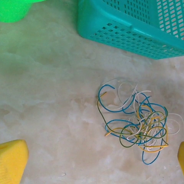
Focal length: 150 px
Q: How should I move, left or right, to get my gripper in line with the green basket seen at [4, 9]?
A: left
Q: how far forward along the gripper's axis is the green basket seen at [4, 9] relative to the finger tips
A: around 11.2 cm
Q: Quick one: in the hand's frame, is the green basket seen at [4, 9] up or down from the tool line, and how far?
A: up by 8.3 cm
